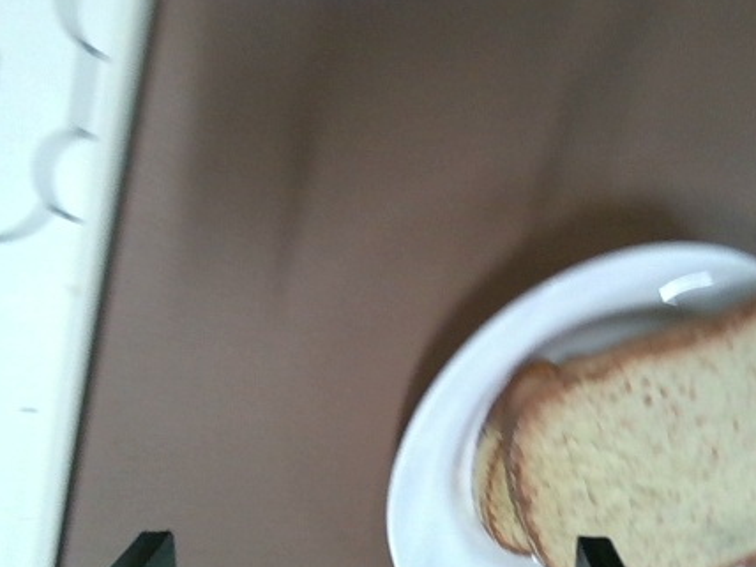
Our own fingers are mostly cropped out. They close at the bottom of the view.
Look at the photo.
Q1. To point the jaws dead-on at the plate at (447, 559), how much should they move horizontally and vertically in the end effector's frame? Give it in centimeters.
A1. The move is 2.2cm right and 7.6cm down.

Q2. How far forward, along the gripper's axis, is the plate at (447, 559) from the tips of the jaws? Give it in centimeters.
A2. About 14.5cm.

